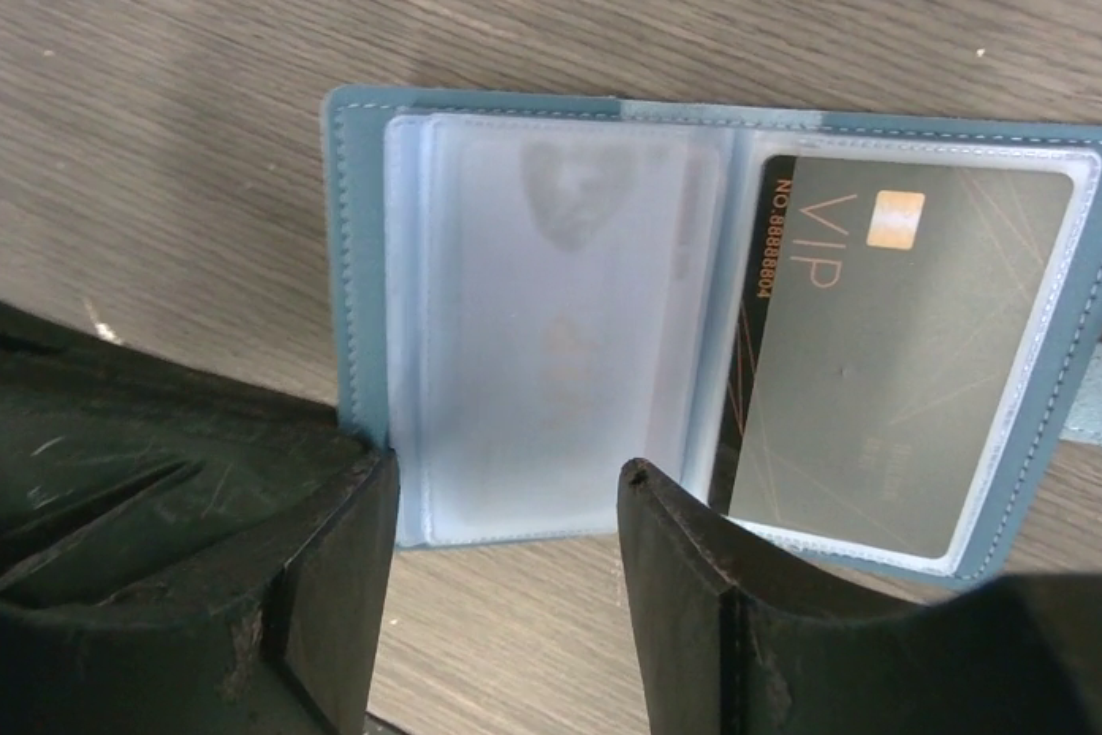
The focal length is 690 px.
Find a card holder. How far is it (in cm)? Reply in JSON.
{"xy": [771, 300], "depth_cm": 14.6}
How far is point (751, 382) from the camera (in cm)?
15.4
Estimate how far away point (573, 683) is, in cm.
21.4
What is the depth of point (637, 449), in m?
0.159
